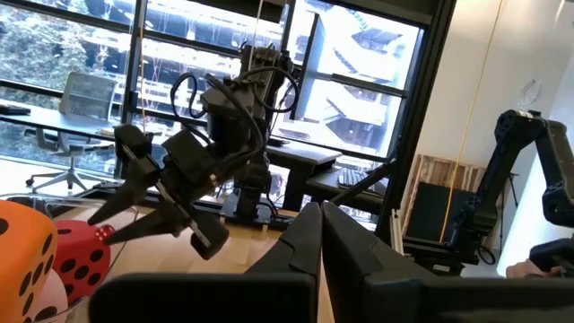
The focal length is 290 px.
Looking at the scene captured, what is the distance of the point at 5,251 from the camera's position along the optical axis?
0.677 feet

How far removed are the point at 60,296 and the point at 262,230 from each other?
1.480 ft

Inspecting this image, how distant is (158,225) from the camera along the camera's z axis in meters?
0.330

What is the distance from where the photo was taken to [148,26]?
2.327 m

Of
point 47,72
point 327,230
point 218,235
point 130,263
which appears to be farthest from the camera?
point 47,72

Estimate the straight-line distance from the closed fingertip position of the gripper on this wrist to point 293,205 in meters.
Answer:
1.172

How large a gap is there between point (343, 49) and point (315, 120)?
0.628m

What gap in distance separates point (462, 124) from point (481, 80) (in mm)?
379

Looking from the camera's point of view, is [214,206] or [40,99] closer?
[214,206]

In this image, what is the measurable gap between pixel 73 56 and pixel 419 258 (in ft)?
9.473

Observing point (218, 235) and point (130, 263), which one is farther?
point (130, 263)

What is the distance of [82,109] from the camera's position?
2.328 meters

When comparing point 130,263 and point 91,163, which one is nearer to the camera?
point 130,263

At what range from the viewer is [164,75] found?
7.883ft

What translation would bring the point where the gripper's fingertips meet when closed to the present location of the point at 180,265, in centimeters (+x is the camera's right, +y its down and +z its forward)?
(-19.8, 15.5, 39.0)

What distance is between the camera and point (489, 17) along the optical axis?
7.485 feet

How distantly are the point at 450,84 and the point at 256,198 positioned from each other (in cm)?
230.6

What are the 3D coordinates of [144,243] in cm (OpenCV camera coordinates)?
(-27.2, 14.9, 54.2)

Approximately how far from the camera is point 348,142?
100.54 inches

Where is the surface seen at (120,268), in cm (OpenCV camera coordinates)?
(-26.9, 16.6, 45.8)

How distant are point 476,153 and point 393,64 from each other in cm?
105.9

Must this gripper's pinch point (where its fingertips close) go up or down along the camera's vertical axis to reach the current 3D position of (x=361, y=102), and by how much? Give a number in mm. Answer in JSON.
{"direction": "up", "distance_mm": 553}

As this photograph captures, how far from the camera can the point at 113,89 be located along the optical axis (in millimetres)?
2374

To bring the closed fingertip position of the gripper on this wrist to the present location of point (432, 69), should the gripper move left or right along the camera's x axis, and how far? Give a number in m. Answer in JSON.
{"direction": "right", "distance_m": 0.315}

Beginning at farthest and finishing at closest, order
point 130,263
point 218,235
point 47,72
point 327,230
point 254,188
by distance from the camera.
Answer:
point 47,72
point 254,188
point 130,263
point 218,235
point 327,230

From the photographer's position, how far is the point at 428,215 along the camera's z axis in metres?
2.580

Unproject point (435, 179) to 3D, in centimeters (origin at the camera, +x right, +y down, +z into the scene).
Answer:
(127.4, 13.5, 252.4)
